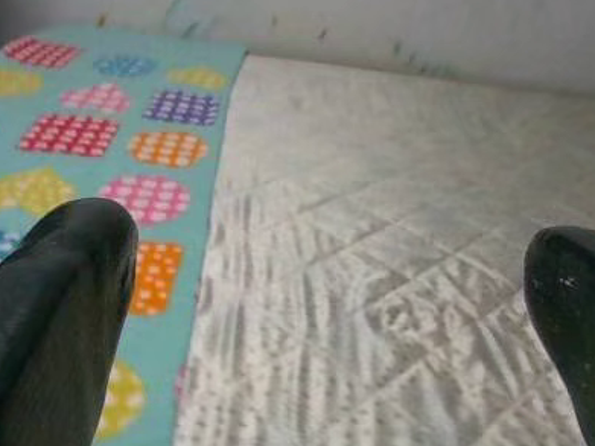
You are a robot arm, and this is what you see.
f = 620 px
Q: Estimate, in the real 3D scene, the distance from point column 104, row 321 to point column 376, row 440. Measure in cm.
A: They're about 49.2 cm apart.
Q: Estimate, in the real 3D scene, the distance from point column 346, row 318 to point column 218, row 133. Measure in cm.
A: They're about 47.5 cm apart.
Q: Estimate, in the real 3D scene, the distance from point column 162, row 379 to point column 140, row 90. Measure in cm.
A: They're about 70.2 cm apart.
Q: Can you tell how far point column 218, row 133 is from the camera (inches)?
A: Roughly 40.8 in.
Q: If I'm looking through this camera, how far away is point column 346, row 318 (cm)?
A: Roughly 67.6 cm from the viewpoint.
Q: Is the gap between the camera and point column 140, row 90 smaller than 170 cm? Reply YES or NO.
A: YES
